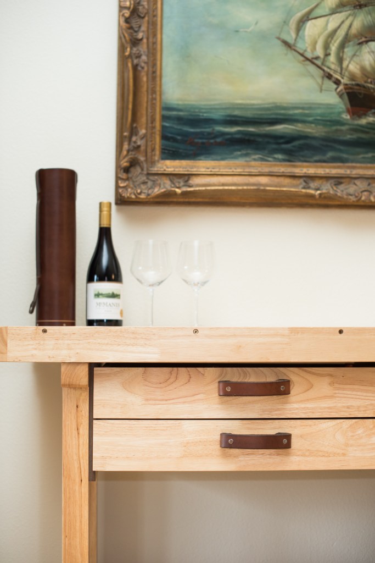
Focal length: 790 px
Relative to the camera, the wine glass near column 196, row 266 sits at a depth of 1.9 m.
The distance between the lens and the dark brown leather drawer handle near column 253, row 388 is 1.7 m.
The distance from the wine glass near column 196, row 266 to pixel column 95, row 446 is 0.5 m.
From where the picture was taken, the brown leather wine case is about 2.0 m away.
